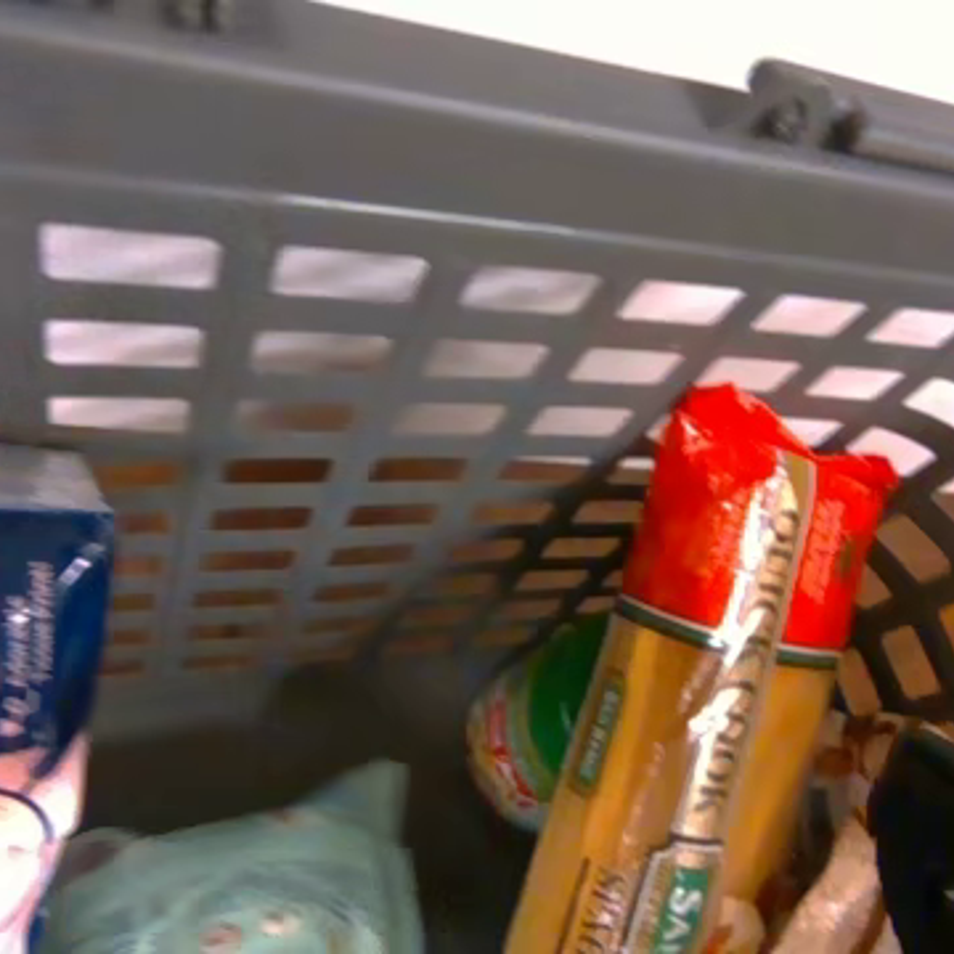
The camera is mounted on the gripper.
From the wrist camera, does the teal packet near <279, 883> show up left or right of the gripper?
left
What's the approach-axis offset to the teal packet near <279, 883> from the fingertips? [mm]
100 millimeters
